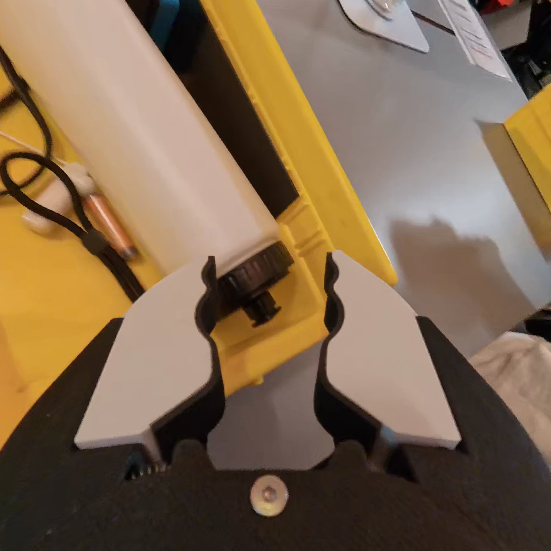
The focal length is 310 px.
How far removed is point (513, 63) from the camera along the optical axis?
3426 mm

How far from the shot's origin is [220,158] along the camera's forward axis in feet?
0.550

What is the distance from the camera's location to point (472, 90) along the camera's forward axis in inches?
25.28

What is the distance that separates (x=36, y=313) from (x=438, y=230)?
1.349ft

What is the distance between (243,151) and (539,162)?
695 mm

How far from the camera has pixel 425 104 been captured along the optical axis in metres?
0.506

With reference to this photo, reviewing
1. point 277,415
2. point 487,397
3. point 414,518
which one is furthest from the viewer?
point 277,415

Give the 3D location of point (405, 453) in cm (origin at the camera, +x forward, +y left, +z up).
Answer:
(5.9, -2.5, -3.4)

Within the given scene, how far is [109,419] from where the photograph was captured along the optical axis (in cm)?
6.4

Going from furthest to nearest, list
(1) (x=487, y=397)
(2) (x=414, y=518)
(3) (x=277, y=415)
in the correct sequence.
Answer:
(3) (x=277, y=415), (1) (x=487, y=397), (2) (x=414, y=518)

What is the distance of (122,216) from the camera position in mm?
172

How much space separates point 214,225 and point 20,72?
0.138 meters

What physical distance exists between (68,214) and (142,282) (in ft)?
0.185

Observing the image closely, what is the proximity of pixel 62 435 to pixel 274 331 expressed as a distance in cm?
12.7

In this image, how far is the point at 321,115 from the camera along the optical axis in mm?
356

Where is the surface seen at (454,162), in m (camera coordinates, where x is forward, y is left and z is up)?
(0.487, -0.276, 0.175)

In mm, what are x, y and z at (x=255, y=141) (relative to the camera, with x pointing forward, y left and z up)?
(196, 13, 83)

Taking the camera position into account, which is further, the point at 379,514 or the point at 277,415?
the point at 277,415

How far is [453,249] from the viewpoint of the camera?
39.5cm

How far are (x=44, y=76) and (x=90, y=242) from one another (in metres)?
0.084

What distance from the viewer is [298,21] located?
0.400 metres
